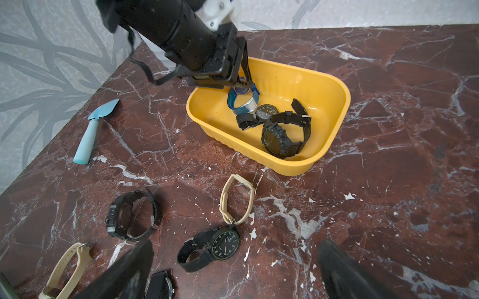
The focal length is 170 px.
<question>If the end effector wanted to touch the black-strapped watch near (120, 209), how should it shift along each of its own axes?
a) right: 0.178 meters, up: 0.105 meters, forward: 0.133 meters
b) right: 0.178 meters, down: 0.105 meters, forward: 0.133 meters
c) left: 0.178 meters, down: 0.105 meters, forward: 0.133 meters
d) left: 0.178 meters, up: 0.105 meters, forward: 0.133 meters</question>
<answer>c)</answer>
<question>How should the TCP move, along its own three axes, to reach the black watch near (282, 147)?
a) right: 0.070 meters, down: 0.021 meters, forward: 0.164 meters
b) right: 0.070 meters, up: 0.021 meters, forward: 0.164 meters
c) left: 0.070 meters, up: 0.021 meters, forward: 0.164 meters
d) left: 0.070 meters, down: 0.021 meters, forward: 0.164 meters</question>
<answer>a)</answer>
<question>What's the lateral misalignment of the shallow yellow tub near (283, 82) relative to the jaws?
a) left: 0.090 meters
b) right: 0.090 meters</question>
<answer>b)</answer>
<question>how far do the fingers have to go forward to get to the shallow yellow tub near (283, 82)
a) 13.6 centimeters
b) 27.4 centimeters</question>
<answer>b)</answer>
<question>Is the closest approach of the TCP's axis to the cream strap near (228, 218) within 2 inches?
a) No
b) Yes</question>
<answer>a)</answer>
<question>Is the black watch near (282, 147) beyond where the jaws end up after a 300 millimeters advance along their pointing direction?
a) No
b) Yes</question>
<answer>a)</answer>
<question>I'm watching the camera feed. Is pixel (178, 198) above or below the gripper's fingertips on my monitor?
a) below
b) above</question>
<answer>b)</answer>
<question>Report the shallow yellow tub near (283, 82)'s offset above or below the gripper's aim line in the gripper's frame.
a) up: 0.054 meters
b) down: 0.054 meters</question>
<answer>a)</answer>
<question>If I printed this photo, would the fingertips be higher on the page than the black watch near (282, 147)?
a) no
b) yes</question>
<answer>a)</answer>
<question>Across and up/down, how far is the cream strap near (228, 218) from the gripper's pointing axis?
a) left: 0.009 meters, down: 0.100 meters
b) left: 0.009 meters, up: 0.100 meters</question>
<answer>a)</answer>
